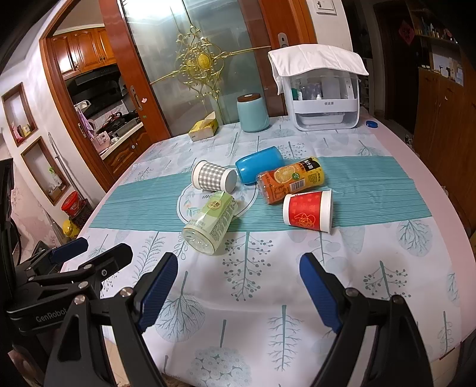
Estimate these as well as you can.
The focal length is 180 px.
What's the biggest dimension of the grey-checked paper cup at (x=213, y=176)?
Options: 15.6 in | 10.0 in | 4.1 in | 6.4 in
4.1 in
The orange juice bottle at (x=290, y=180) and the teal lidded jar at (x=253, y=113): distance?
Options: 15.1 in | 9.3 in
15.1 in
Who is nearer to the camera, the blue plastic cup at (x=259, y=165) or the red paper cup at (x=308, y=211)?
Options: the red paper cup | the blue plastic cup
the red paper cup
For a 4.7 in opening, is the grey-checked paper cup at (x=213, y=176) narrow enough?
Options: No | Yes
Yes
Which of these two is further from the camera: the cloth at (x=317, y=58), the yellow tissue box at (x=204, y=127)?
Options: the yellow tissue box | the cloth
the yellow tissue box
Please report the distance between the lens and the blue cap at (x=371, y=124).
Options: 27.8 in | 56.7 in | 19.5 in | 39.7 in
19.5 in
